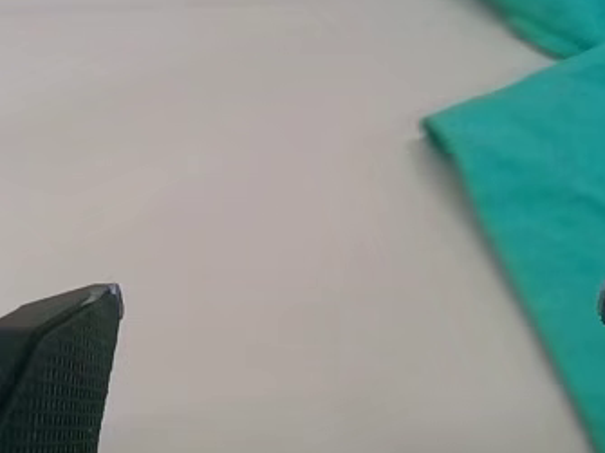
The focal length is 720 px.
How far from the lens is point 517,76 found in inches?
9.83

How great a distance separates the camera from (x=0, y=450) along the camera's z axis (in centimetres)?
6.4

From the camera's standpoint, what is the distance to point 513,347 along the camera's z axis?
17.0 cm

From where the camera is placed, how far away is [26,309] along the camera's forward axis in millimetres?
87

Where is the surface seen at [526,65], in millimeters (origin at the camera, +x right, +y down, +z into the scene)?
(80, -58, 256)

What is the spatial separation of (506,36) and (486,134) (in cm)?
8.6

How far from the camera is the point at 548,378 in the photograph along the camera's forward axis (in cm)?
16.4

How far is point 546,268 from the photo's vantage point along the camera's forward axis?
0.181 m

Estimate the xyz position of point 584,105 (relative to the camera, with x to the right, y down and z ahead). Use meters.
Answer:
(0.086, -0.037, 0.217)

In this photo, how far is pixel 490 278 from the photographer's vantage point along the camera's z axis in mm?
185

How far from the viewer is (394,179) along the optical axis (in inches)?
8.14

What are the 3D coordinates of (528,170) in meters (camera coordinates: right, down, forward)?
(0.062, -0.015, 0.196)

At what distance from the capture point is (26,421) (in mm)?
69
